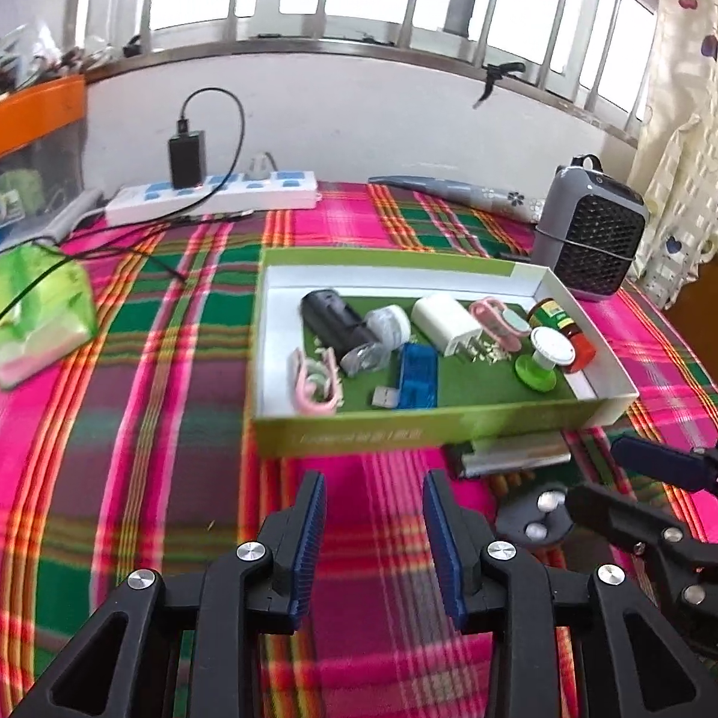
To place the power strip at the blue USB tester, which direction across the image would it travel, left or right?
Right.
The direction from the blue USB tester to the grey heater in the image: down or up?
Up.
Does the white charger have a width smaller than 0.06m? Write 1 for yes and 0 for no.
1
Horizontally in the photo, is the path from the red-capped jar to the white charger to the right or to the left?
Left.
